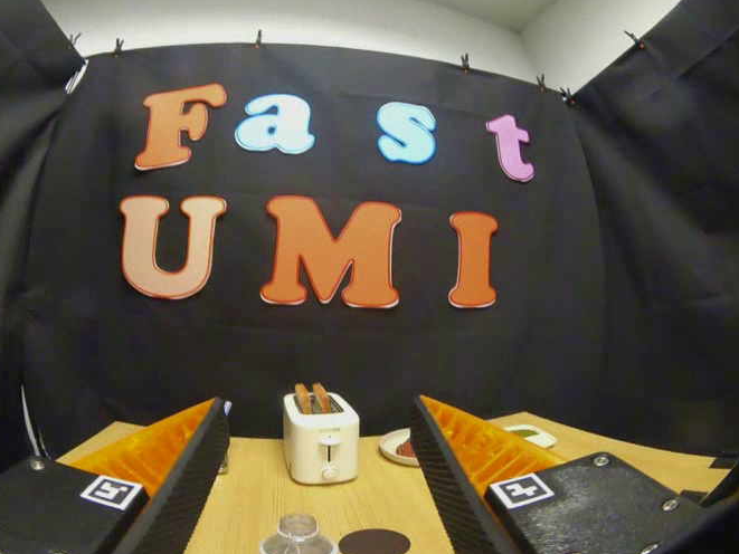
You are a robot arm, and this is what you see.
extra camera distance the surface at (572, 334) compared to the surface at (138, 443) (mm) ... 951
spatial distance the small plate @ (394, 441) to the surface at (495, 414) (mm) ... 353
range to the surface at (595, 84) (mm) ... 1201
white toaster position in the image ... (321, 438)
